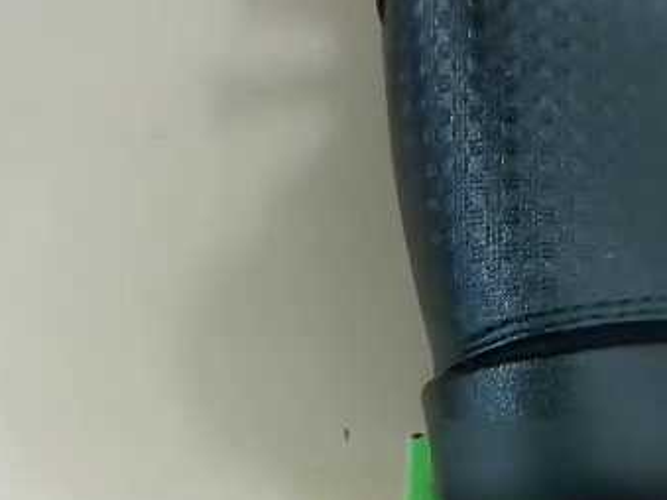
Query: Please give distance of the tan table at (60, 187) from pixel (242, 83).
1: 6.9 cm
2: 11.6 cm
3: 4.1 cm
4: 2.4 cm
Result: 1
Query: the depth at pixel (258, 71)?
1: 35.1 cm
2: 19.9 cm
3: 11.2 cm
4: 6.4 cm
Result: 2
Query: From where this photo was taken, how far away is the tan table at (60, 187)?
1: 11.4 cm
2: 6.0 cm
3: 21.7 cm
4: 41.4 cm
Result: 3
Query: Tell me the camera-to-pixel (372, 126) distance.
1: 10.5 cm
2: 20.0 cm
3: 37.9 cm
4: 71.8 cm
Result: 2
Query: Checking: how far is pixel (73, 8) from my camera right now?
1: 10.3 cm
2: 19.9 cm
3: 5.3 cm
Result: 2
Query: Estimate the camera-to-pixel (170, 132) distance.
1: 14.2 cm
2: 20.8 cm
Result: 2
